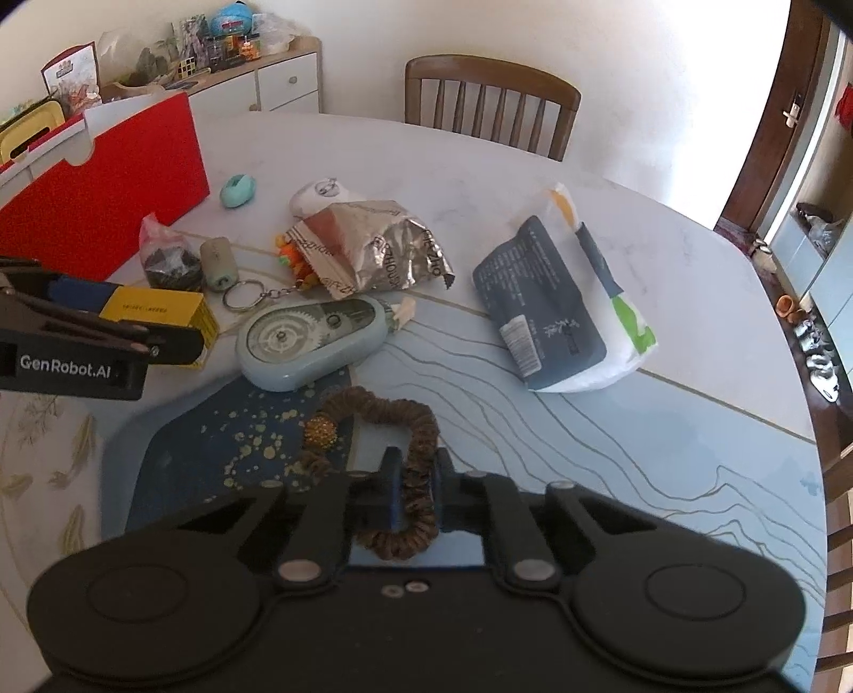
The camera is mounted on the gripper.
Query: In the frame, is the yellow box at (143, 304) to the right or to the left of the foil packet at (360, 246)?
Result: Left.
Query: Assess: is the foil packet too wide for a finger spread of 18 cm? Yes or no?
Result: No.
